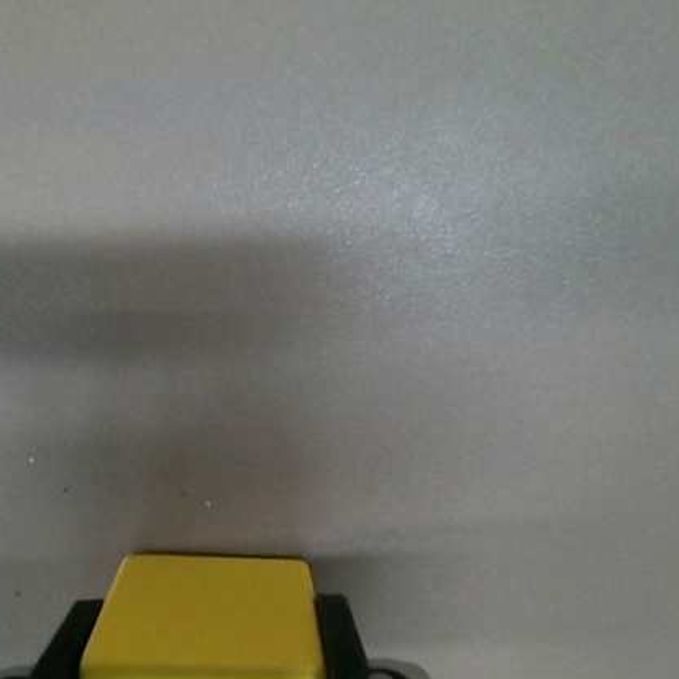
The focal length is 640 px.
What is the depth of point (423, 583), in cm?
17.0
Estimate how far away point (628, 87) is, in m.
0.144
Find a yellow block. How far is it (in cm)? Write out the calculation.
Location: (202, 665)
Edges: (81, 670), (323, 670)
Span in pixels = 323 - 81 = 242 px
Real span ≈ 4.7 cm
Depth = focal length × real span / span in pixels = 640 × 4.7 / 242 = 12.4 cm
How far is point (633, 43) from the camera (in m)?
0.142
